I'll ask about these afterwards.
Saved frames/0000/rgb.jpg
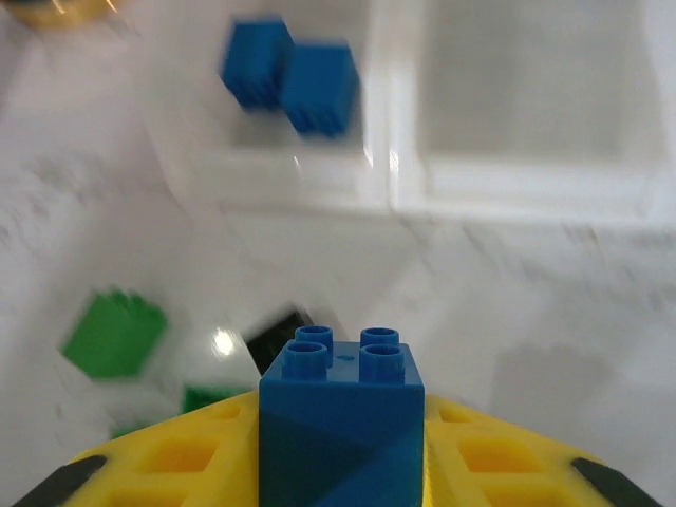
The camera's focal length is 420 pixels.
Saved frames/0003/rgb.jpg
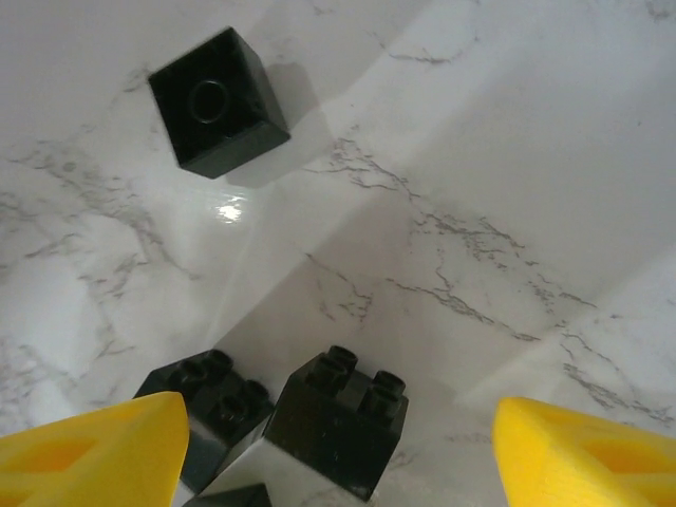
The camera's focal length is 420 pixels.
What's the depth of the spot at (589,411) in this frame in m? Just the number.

0.117

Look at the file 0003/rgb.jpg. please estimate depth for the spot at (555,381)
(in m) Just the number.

0.120

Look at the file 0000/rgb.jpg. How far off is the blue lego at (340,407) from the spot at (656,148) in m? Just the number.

0.219

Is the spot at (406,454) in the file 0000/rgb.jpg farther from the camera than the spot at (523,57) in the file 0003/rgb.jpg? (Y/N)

N

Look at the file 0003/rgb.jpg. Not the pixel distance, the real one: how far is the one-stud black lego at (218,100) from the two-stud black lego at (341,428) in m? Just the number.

0.098

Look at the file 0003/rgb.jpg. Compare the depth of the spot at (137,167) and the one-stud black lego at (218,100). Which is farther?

spot at (137,167)

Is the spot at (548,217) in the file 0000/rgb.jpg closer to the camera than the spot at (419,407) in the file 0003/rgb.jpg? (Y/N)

N

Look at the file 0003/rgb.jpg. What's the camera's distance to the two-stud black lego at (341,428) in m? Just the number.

0.102

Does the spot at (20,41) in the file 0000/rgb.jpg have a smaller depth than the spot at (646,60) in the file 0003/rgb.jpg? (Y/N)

N

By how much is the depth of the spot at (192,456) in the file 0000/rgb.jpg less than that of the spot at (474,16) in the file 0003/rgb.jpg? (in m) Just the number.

0.054

